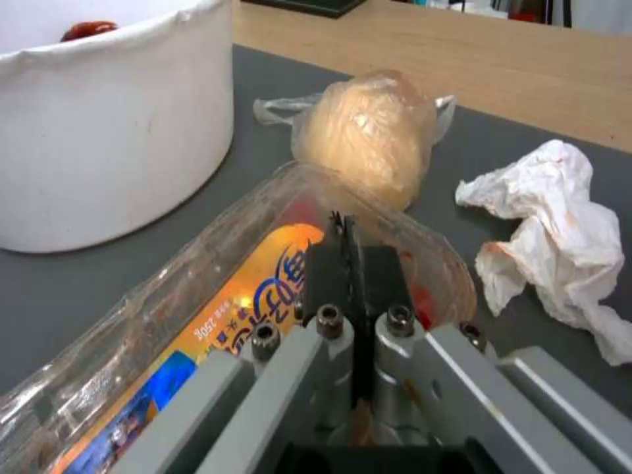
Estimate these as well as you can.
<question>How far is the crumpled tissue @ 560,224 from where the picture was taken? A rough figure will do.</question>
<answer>around 155 millimeters</answer>
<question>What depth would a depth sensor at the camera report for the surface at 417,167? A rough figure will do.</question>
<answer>around 190 millimeters</answer>
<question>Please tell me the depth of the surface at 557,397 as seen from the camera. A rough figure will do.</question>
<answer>around 67 millimeters</answer>
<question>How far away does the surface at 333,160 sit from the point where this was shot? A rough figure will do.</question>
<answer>around 189 millimeters</answer>
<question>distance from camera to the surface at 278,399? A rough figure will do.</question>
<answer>around 67 millimeters</answer>
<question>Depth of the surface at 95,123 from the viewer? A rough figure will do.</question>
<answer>around 163 millimeters</answer>
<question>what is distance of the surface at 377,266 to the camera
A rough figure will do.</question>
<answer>around 114 millimeters</answer>
